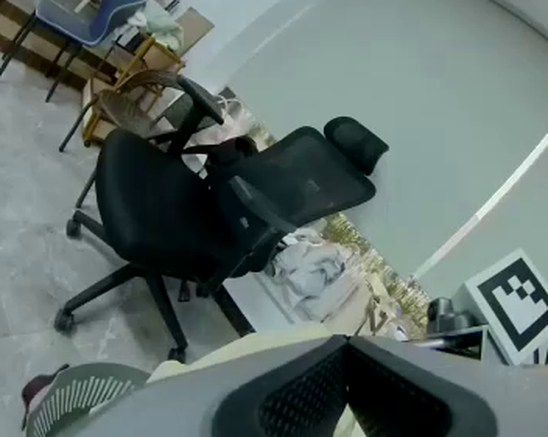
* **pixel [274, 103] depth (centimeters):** 139.7
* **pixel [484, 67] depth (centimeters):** 82.3
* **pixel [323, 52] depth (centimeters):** 129.3
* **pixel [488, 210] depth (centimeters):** 79.3
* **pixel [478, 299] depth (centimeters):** 10.9
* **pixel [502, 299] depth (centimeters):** 10.2
